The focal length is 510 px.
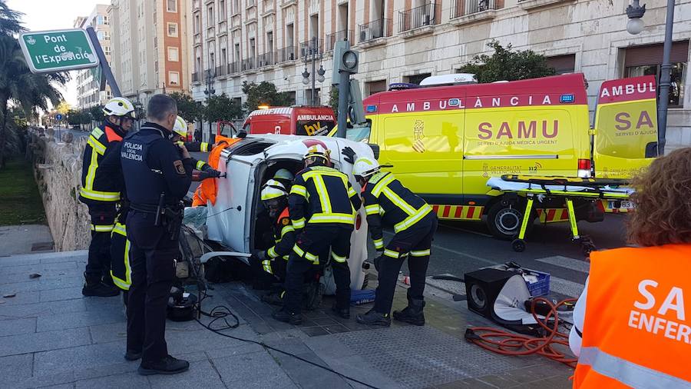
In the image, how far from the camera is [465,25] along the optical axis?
20141 mm

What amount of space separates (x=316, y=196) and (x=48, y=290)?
3.16 m

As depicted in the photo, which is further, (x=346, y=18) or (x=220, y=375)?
(x=346, y=18)

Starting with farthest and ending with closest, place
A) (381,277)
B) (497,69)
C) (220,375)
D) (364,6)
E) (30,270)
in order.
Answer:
1. (364,6)
2. (497,69)
3. (30,270)
4. (381,277)
5. (220,375)

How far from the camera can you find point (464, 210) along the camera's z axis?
31.1ft

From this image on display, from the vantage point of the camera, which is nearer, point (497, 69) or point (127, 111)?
point (127, 111)

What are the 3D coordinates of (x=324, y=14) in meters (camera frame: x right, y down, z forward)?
(-1.27, -10.77, 30.86)

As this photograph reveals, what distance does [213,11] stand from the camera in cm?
4884

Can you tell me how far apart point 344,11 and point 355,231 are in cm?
2667

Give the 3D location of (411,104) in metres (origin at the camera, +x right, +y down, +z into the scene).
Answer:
(1.26, -1.73, 9.88)

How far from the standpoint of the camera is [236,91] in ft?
145

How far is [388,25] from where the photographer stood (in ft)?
81.8

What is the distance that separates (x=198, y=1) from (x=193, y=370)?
55.1 metres

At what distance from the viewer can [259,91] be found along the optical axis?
1273 inches

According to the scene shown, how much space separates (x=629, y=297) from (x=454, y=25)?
20622 mm

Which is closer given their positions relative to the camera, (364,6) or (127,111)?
(127,111)

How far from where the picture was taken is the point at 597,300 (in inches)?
62.3

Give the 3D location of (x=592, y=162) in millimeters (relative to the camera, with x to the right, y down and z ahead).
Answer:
(5146, -664, 10711)

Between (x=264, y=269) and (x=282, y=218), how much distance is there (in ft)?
2.12

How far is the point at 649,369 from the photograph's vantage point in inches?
58.6

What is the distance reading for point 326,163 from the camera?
501 centimetres

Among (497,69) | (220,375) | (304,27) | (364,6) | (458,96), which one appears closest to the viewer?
(220,375)

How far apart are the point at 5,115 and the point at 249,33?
19169 millimetres
